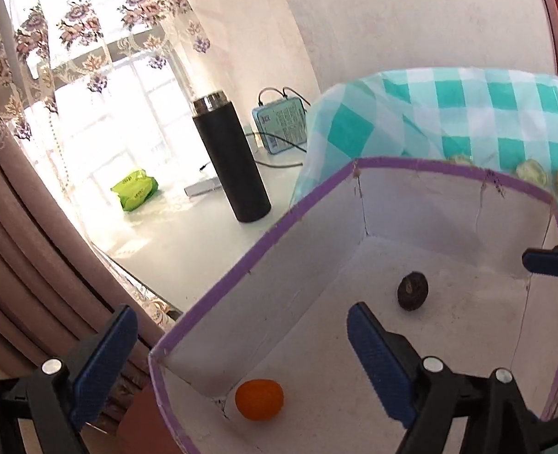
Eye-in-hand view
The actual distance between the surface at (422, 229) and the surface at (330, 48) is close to 30.0 inches.
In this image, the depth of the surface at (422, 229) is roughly 12.5 inches.
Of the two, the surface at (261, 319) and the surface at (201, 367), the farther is the surface at (261, 319).
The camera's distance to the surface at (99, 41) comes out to 23.9 inches.
